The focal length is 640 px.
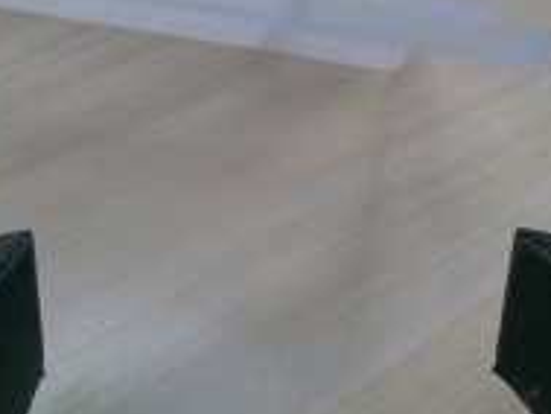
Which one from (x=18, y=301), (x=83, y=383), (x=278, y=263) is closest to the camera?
(x=18, y=301)

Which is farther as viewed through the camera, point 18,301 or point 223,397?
point 223,397

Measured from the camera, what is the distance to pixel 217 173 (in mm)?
160

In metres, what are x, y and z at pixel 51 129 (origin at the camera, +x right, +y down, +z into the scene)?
(-0.057, -0.020, 0.157)

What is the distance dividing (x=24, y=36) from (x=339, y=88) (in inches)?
3.51

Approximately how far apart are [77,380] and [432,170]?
0.105 metres

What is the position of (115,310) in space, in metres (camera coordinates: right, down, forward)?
(-0.036, 0.023, 0.136)

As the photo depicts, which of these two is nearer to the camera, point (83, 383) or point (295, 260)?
point (83, 383)

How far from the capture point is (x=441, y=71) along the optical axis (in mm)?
193

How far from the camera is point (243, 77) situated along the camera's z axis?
0.178 m

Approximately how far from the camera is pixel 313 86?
0.595 feet

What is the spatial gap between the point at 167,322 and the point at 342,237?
0.158 ft

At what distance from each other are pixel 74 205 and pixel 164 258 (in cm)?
2.6

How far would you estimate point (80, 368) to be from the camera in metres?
0.128

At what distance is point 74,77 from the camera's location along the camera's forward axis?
166mm

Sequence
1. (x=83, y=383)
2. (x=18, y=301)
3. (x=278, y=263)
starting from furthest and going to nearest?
(x=278, y=263) → (x=83, y=383) → (x=18, y=301)

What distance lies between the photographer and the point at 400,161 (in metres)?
0.173

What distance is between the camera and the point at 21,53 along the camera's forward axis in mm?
167

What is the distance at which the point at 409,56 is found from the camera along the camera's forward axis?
0.635 ft

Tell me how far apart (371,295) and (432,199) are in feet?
0.111

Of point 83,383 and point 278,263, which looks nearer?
point 83,383

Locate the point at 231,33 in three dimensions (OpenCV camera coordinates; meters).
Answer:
(-0.013, -0.050, 0.183)

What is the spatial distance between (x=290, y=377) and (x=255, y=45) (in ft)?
0.316
